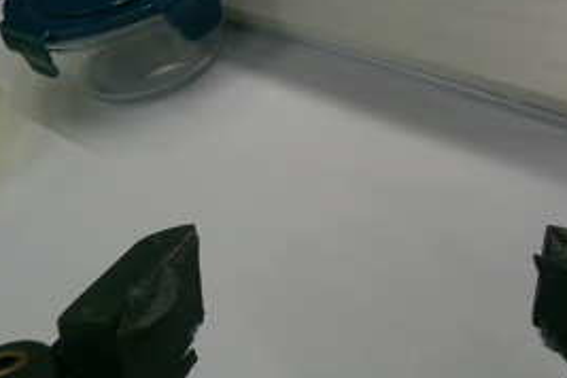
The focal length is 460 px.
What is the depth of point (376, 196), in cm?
24.6
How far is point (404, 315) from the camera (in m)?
0.203
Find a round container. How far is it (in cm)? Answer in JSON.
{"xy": [117, 26], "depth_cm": 27.3}
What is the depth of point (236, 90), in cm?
32.3
